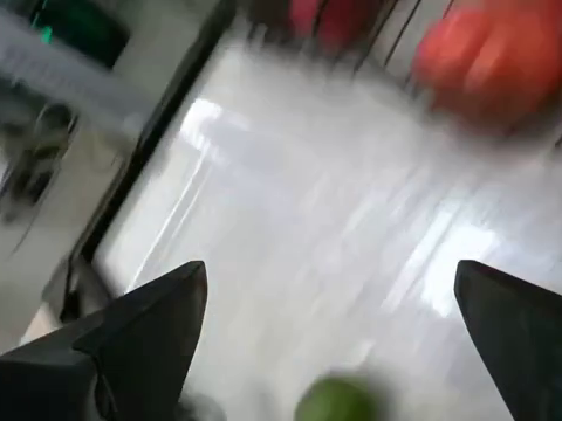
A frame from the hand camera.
camera to the lime distance pls
Report lengths in inches. Number only. 8.6
What planar nudge makes the fingers point straight at the lime in inches? Number only. Use signs: + is right and up. 0.5, -4.8
